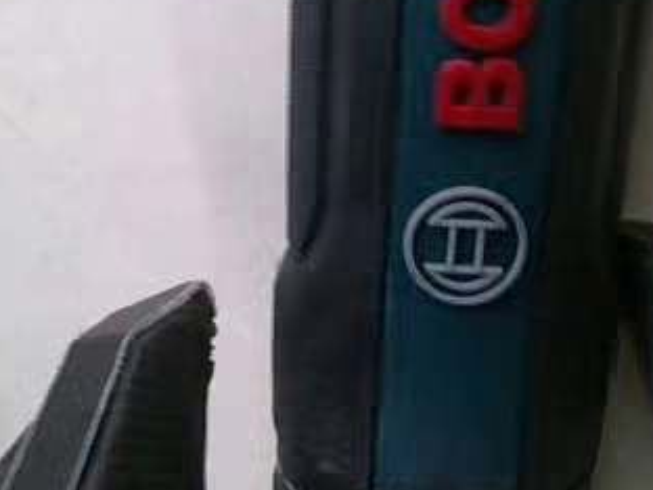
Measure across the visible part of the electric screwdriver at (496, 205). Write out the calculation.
True size ≈ 3.5 cm
Edge pixels: (289, 196), (619, 211)
Size in pixels = √((619 − 289)² + (211 − 196)²) = 330 px
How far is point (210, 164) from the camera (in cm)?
12.3
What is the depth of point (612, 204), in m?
0.085
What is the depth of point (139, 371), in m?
0.080
